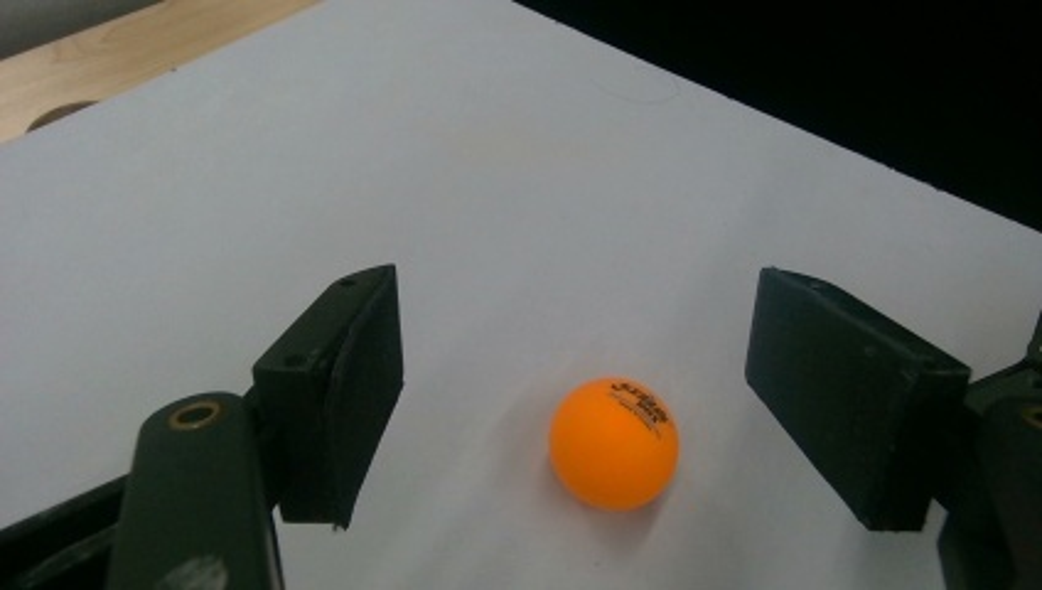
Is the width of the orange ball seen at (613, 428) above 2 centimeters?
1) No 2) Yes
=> 2
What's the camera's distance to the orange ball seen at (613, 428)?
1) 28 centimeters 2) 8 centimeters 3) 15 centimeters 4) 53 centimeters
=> 3
